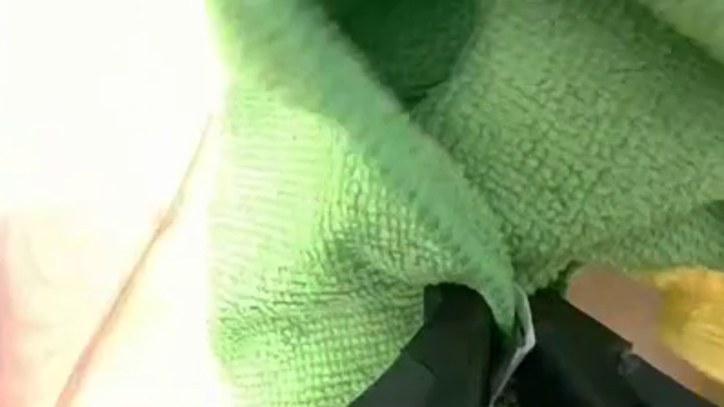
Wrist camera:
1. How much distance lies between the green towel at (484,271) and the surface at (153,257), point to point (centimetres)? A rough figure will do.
The actual distance between the green towel at (484,271) and the surface at (153,257) is close to 13 centimetres.
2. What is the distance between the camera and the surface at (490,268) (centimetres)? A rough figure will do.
Looking through the camera, the surface at (490,268) is about 9 centimetres away.
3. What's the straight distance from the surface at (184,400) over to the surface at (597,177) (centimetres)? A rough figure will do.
Going straight from the surface at (184,400) to the surface at (597,177) covers 15 centimetres.
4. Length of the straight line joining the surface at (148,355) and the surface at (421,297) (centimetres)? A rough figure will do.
Measured point to point, the surface at (148,355) and the surface at (421,297) are 13 centimetres apart.
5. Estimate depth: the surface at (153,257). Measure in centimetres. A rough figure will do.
The surface at (153,257) has a depth from the camera of 20 centimetres.
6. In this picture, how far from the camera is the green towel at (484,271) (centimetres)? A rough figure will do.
The camera depth at the green towel at (484,271) is 9 centimetres.
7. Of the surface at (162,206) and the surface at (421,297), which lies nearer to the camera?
Of the surface at (162,206) and the surface at (421,297), the shallower in depth is the surface at (421,297).
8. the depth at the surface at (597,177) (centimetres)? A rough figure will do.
Looking through the camera, the surface at (597,177) is about 10 centimetres away.
